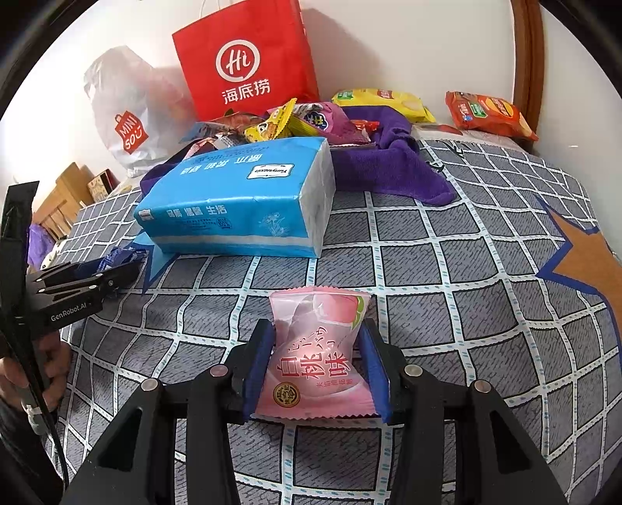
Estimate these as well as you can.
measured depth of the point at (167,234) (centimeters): 17
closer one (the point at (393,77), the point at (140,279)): point at (140,279)
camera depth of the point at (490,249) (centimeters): 14
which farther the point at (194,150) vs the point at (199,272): point at (194,150)
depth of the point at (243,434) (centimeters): 9
